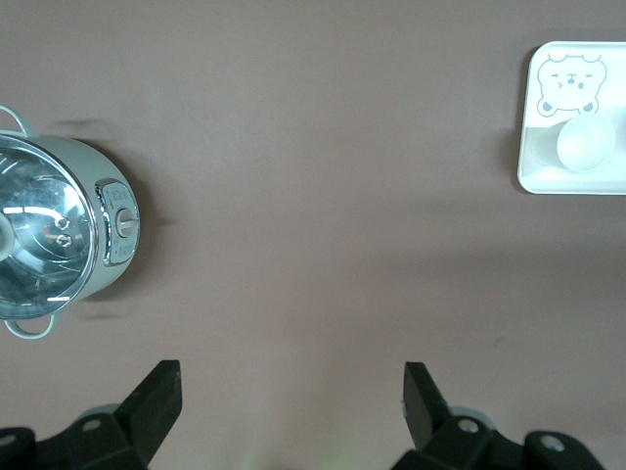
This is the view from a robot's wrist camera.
greater camera distance (the cup near 583,146, the tray near 577,182): The tray
depth of pixel 523,17: 0.554 m
pixel 146,416 distance from viewpoint: 0.122 m
distance from camera to pixel 496,75: 0.569 m
nearer the camera, pixel 141,423 or pixel 563,73: Pixel 141,423
distance camera to pixel 121,102: 0.579 m
measured depth of pixel 73,205: 0.532 m
